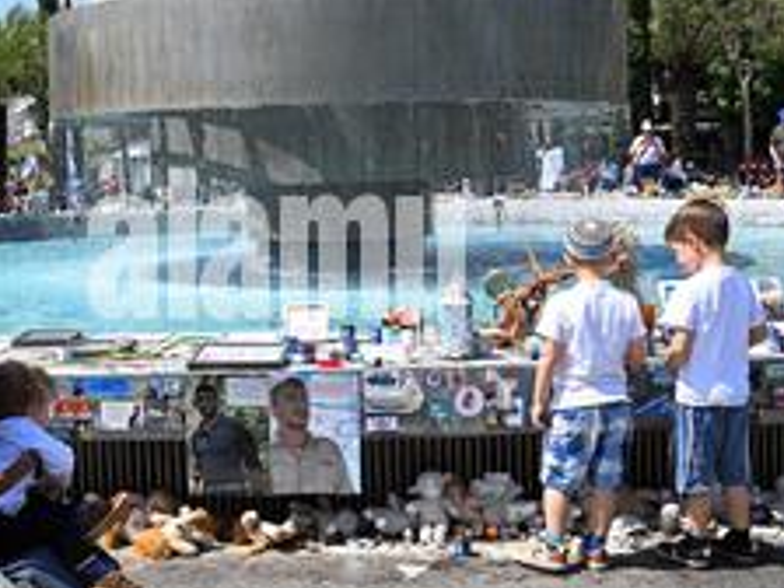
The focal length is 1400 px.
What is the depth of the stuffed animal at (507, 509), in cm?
578.1
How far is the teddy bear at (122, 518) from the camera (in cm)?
584.4
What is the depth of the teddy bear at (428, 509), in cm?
578.9
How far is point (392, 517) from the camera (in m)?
5.801
